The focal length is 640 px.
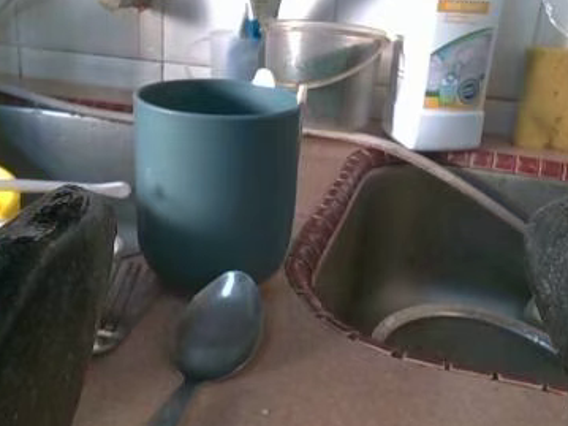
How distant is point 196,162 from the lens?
27.7 centimetres

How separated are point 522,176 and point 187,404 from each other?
0.412 metres

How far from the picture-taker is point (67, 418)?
0.082 metres

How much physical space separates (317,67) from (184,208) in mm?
301

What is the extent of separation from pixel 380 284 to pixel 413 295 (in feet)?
0.118

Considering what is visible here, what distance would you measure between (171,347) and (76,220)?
0.204 m

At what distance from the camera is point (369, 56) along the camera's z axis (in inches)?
21.75

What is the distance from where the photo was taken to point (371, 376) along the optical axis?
0.268 metres

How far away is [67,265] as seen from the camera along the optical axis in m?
0.078

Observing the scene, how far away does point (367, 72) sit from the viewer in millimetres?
555

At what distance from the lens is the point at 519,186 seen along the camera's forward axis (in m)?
0.561

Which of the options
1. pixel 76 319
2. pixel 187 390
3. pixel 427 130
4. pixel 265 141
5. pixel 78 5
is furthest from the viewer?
pixel 78 5

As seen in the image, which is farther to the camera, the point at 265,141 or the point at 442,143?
the point at 442,143

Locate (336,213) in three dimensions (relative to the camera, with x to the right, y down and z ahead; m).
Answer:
(0.036, -0.001, 0.446)

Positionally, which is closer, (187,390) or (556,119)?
(187,390)

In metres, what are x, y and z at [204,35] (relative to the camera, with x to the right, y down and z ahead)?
(-0.086, -0.193, 0.681)

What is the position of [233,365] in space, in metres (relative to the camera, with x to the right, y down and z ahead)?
(-0.020, 0.060, 0.257)

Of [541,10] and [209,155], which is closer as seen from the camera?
[209,155]

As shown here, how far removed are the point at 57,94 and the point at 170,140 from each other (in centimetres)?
46.4

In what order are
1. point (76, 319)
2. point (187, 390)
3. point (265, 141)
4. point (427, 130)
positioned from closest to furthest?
point (76, 319) → point (187, 390) → point (265, 141) → point (427, 130)

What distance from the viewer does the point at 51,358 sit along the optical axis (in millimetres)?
73

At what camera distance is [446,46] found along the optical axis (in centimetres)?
52.8

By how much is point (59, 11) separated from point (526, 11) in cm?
50.2
